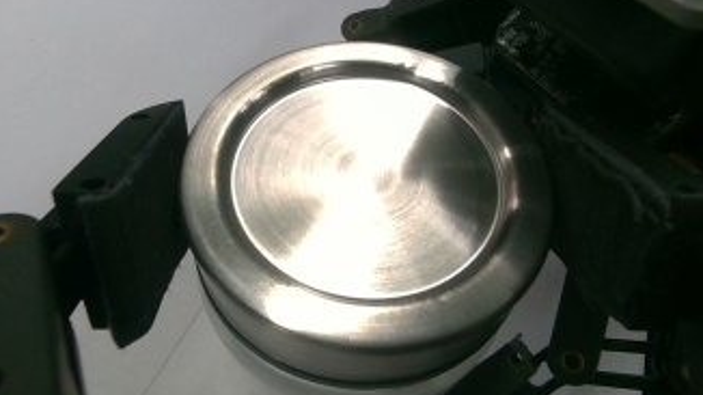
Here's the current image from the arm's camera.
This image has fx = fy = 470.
depth to the brushed metal lid at [365, 182]	91 mm.
width across the brushed metal lid at [365, 182]	68 mm.
